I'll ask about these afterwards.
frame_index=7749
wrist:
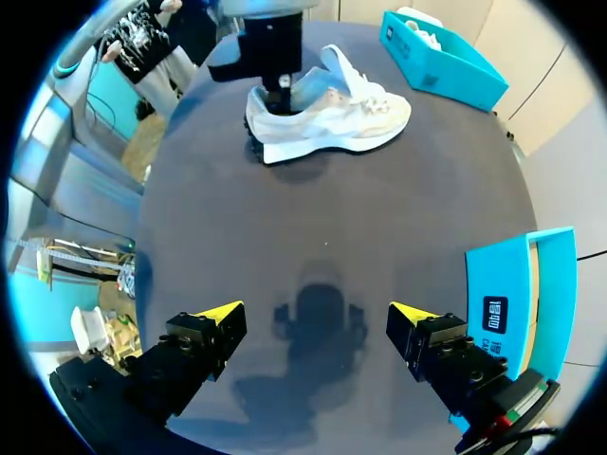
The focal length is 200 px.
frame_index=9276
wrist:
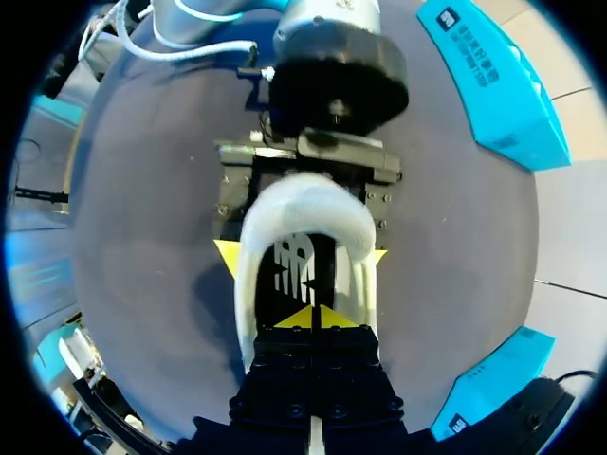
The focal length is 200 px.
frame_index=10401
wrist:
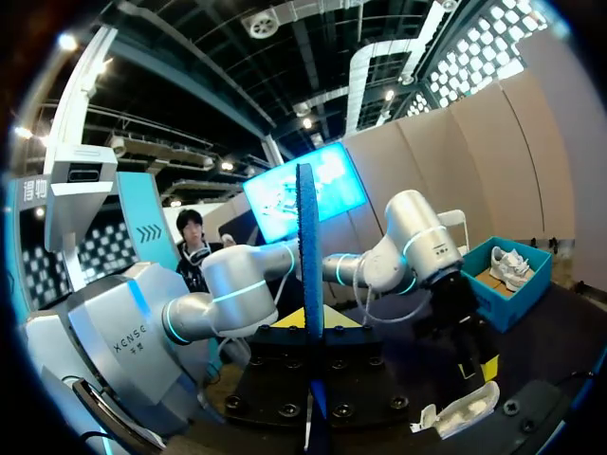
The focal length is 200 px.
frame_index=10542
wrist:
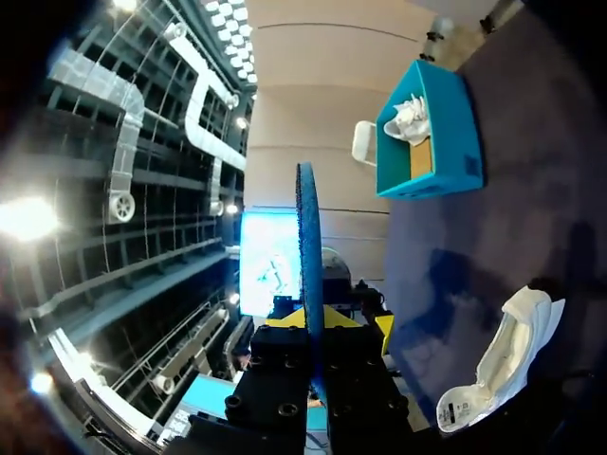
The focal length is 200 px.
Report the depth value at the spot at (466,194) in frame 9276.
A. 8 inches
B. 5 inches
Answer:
A. 8 inches
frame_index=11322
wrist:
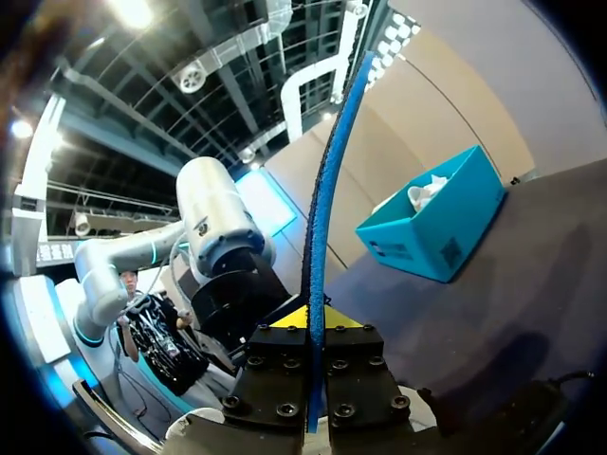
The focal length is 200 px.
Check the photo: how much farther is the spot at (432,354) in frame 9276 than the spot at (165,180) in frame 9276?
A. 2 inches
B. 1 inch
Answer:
A. 2 inches
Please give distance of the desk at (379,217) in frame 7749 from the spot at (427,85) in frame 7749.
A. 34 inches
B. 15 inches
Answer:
B. 15 inches
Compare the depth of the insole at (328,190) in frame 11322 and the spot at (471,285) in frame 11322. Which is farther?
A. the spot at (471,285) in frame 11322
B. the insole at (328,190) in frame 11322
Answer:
A. the spot at (471,285) in frame 11322
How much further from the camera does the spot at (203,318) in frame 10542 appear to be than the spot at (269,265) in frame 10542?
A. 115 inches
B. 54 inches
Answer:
A. 115 inches
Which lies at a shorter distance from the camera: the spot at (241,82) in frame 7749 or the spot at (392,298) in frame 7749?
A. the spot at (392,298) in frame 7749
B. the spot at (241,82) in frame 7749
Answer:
A. the spot at (392,298) in frame 7749
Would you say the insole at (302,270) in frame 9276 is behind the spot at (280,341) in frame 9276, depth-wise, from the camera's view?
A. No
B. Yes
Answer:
B. Yes
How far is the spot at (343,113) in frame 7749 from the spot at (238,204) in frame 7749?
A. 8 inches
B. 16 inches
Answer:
A. 8 inches
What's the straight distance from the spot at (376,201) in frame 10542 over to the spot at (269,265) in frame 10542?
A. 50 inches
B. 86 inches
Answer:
A. 50 inches
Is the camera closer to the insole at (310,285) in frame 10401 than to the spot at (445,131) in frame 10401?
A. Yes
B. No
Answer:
A. Yes
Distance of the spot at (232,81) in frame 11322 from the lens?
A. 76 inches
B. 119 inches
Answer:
B. 119 inches
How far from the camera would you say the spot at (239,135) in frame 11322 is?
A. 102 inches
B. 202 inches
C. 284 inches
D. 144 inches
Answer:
B. 202 inches
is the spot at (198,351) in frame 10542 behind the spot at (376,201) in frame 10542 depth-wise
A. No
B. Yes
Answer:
B. Yes
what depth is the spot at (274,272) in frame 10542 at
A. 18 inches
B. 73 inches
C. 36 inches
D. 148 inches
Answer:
B. 73 inches
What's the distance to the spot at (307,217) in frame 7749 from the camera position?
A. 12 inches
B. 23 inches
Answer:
A. 12 inches
